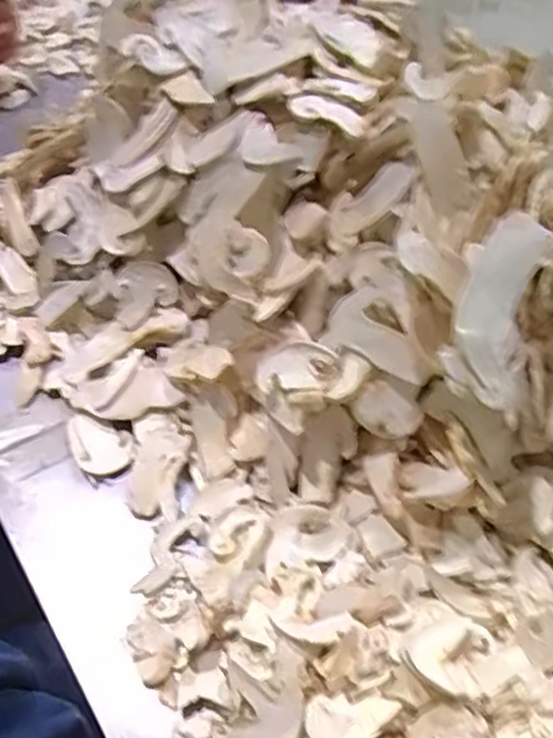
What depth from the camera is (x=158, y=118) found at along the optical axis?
56.5 centimetres

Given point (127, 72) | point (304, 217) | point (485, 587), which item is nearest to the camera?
point (485, 587)

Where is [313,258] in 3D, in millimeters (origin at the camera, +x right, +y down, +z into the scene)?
(25, -77, 497)

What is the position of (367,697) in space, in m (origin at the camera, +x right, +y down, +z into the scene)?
(0.051, 0.183, 0.381)

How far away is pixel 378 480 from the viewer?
466 millimetres

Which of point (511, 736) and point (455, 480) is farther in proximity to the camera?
point (455, 480)

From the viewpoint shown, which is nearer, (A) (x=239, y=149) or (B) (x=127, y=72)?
(A) (x=239, y=149)

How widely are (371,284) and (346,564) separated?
182mm

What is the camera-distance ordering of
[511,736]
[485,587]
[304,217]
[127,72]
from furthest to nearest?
[127,72] > [304,217] > [485,587] > [511,736]

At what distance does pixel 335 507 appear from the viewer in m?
0.477

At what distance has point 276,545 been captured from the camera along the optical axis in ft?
1.492

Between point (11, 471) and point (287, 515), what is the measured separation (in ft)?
0.681

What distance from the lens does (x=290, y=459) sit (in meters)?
0.486

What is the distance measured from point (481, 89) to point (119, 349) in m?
0.320

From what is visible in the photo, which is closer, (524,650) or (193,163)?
(524,650)

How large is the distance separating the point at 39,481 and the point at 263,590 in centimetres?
18.8

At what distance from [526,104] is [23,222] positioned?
41.4 cm

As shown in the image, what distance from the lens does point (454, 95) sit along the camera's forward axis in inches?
19.30

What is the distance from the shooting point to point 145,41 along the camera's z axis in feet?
1.921

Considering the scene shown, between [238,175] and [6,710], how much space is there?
37.8cm

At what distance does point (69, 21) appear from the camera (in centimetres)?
95.2

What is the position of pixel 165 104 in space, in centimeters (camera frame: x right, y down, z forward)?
(-8.8, -20.9, 56.9)

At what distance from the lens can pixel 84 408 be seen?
0.525 m
